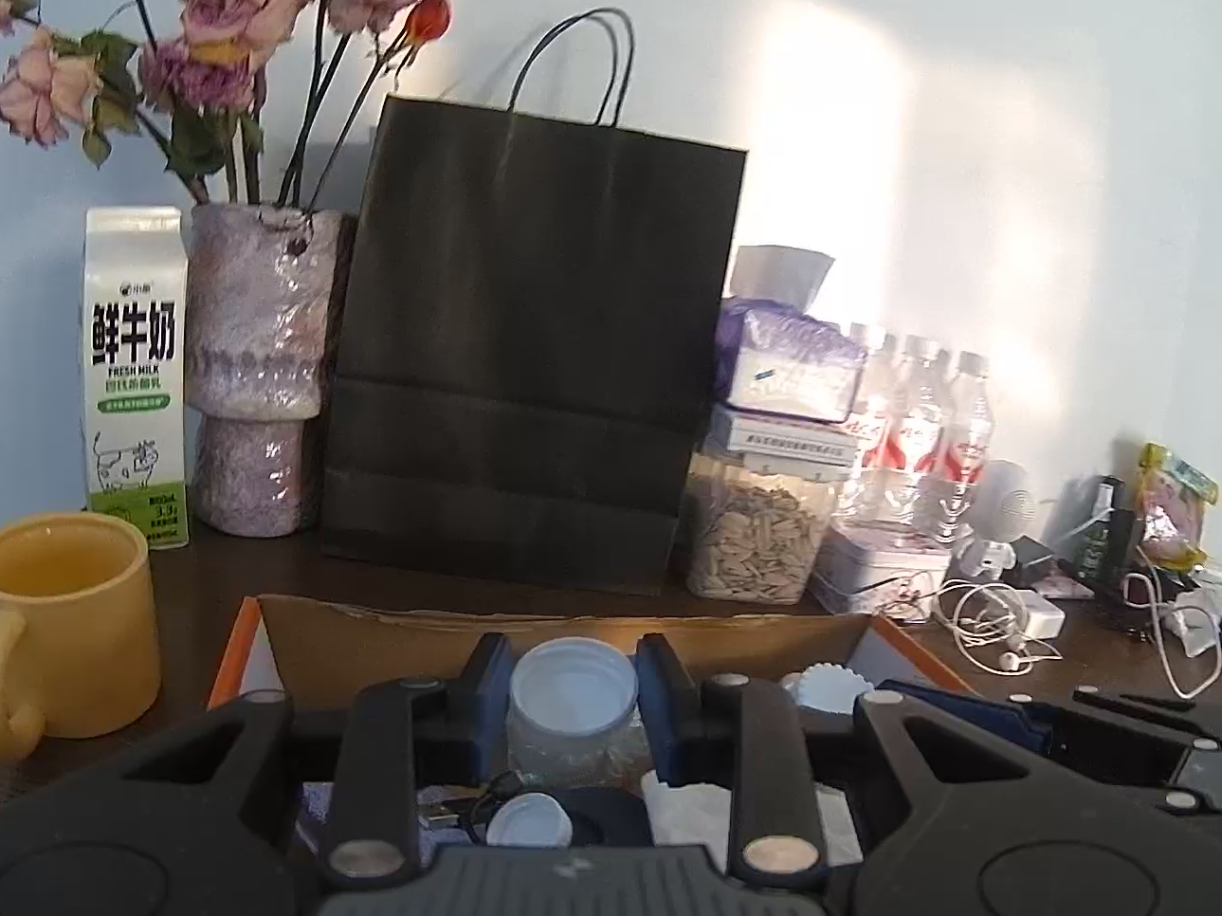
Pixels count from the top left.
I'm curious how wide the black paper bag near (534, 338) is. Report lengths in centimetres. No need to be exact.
26 cm
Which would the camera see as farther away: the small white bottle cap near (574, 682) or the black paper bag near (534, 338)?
the black paper bag
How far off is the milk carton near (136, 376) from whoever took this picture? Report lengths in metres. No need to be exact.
0.39 m
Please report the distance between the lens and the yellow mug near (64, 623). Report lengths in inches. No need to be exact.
9 in
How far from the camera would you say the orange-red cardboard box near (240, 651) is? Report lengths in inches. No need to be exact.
10 in
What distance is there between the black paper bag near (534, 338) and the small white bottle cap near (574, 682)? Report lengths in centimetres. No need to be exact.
37 cm
